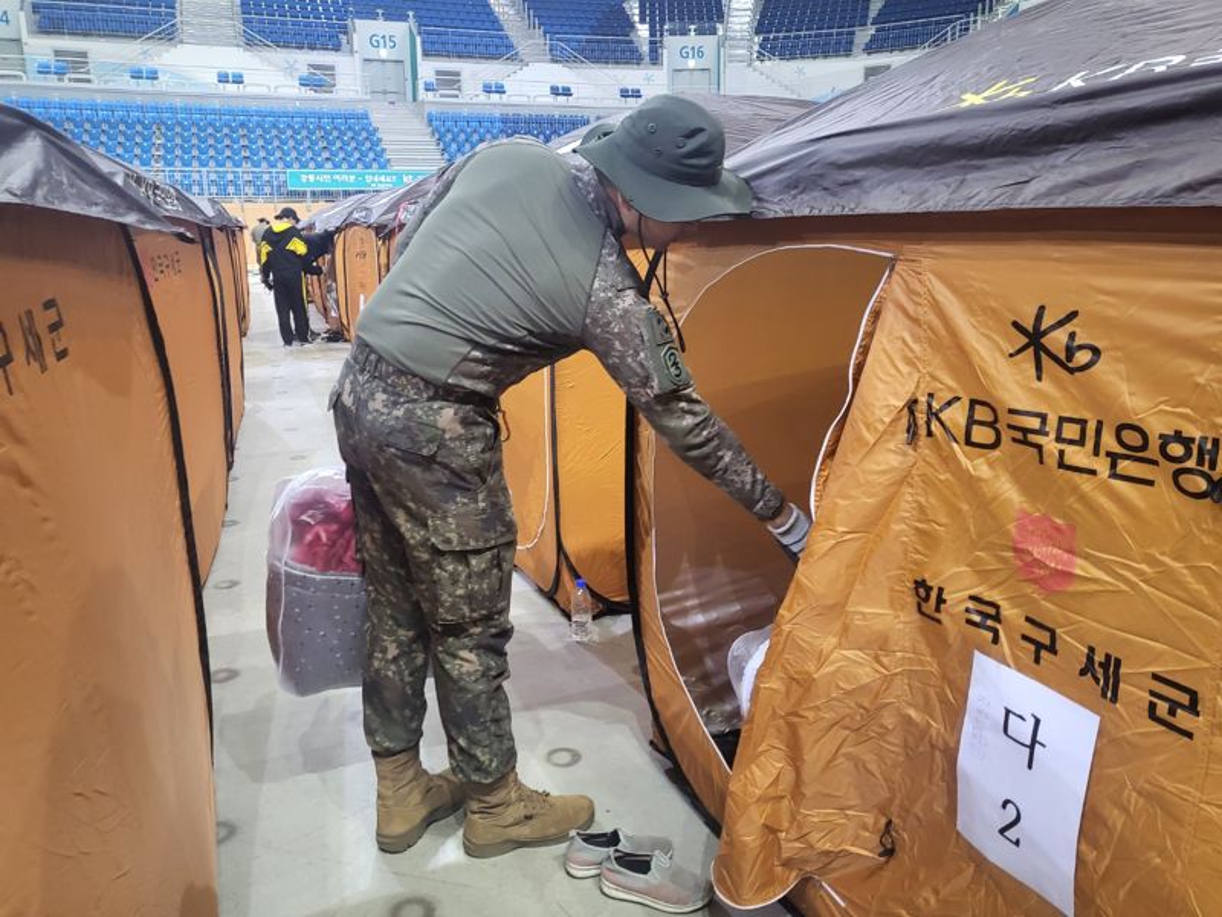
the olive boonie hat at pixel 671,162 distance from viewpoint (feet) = 6.7
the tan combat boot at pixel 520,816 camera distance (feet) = 8.0
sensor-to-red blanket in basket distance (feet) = 7.9
